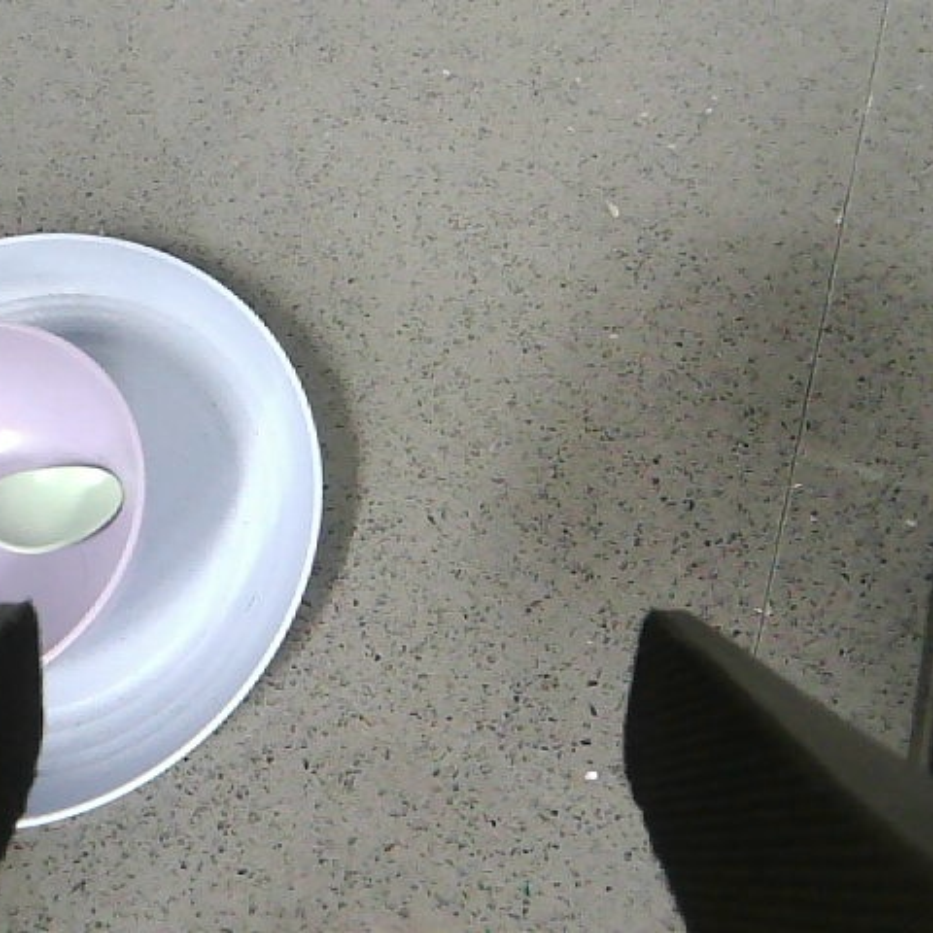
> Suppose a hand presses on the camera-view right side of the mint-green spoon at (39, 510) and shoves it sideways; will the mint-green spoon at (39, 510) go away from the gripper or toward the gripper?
away from the gripper
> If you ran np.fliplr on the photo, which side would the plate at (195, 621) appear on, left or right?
right
